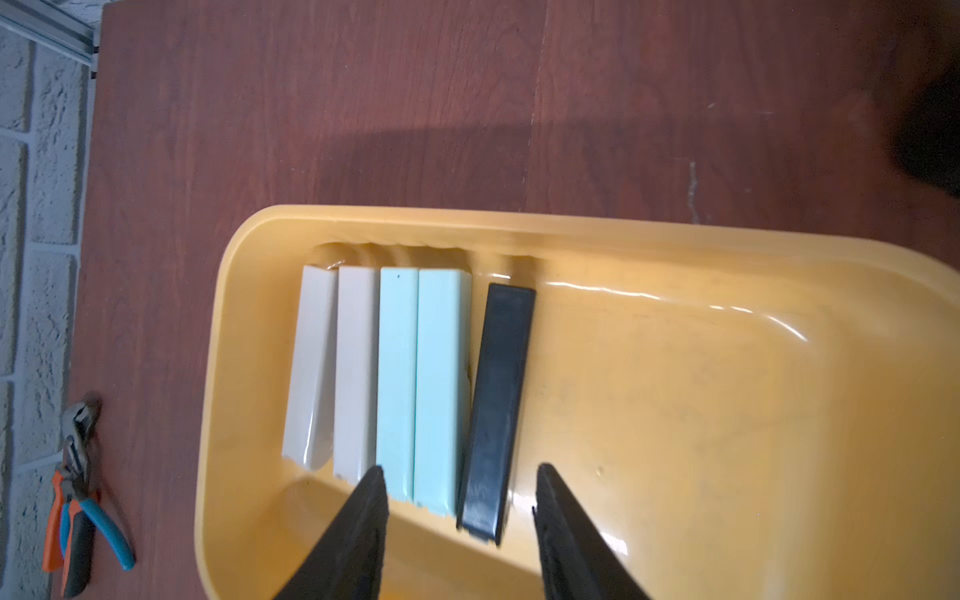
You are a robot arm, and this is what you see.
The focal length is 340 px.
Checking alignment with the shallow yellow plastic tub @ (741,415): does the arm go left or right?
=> Right.
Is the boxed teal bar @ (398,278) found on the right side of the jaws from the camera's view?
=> No
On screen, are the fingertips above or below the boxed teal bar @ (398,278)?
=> In the shot, the fingertips are below the boxed teal bar @ (398,278).
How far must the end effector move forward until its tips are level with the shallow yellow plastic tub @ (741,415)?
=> Looks like 74 mm.
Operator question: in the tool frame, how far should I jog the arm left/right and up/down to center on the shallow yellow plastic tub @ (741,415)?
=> It's 148 mm right and 47 mm down.
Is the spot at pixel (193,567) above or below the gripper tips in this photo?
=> In the photo, the spot at pixel (193,567) is below the gripper tips.
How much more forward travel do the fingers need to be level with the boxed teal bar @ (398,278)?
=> About 132 mm, forward only.
